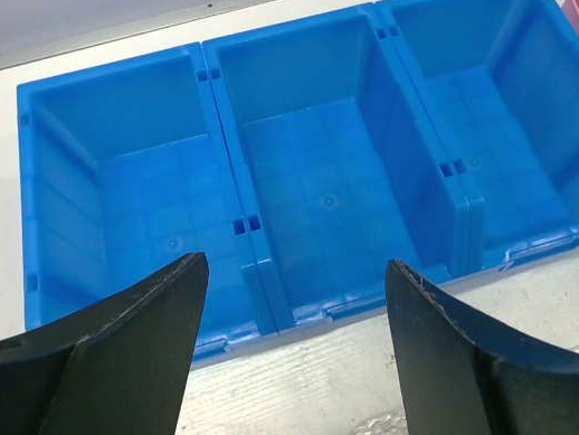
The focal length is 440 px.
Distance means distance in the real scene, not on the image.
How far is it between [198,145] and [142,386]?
38.0cm

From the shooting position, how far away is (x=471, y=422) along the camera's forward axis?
0.069 meters

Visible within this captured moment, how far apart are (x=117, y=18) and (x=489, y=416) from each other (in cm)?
60.6

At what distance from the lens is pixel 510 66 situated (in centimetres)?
43.2

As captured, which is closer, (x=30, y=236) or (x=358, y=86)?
(x=30, y=236)

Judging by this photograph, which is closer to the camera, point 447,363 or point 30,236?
point 447,363

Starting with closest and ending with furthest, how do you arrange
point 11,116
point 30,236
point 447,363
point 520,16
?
point 447,363, point 30,236, point 520,16, point 11,116

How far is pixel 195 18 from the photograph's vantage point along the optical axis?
0.550m

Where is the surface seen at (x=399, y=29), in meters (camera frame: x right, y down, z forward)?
(0.092, -0.157, 0.361)

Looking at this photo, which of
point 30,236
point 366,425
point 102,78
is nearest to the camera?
point 30,236

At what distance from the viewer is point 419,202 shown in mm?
359

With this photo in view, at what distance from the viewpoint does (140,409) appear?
9.6 centimetres

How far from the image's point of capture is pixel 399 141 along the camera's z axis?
36.8 cm

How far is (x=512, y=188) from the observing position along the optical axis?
0.416 metres

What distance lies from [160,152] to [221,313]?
18.1 centimetres

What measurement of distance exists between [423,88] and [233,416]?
302 mm

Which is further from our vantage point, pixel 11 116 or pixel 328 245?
pixel 11 116

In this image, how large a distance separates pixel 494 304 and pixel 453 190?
0.459ft

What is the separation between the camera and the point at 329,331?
379mm

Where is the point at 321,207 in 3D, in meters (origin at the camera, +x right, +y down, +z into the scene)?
(0.031, -0.010, 0.421)

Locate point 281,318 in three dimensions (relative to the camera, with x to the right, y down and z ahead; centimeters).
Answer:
(-0.6, 7.3, 32.1)

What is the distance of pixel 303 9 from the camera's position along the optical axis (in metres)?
0.531

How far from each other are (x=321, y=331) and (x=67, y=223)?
227mm
